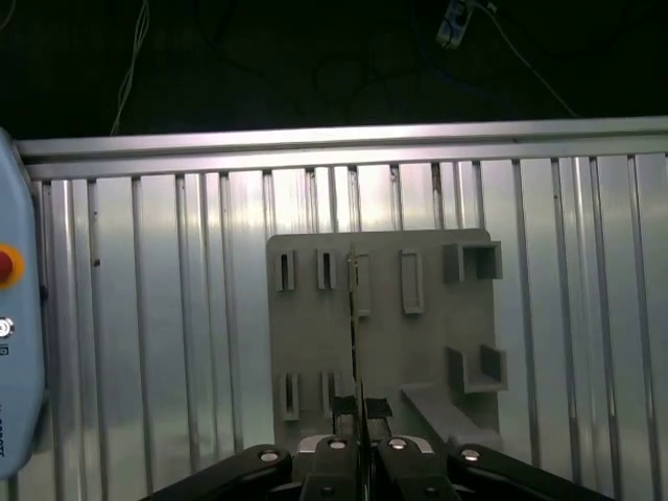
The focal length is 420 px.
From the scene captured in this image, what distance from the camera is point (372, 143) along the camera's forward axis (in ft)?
1.287

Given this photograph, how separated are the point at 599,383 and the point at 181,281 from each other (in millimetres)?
410

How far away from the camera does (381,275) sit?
0.377m

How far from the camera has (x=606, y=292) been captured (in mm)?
399

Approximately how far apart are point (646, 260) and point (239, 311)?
0.397 m

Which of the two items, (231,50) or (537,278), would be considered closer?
(537,278)

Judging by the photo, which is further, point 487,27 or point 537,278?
point 487,27

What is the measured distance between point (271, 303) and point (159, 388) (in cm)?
12.8

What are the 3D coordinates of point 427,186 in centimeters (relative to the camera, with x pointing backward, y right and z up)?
(-39.2, 9.0, 6.7)

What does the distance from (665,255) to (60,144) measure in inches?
22.99

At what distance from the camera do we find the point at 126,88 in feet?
3.825

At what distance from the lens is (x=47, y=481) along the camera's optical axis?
1.195ft

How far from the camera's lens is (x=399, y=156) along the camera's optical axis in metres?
0.391

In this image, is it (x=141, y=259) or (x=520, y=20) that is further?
(x=520, y=20)

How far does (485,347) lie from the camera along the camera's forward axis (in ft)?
1.214

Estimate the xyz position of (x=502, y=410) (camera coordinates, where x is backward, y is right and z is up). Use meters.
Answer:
(-0.389, 0.161, -0.146)

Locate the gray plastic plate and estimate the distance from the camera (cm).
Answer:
(313, 334), 37.2 cm

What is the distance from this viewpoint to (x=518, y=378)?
1.282 feet
